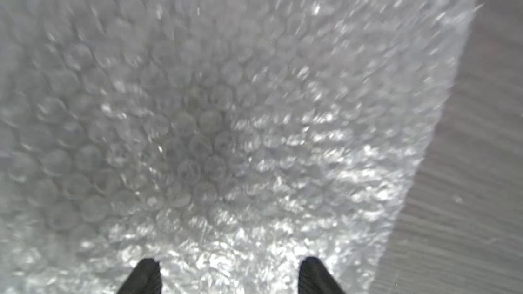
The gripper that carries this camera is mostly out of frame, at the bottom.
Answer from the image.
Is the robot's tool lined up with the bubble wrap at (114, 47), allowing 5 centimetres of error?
No
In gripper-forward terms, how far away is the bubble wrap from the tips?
5.0 centimetres
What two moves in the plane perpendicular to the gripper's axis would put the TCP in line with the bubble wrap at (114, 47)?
Left 4.0 centimetres / up 5.2 centimetres
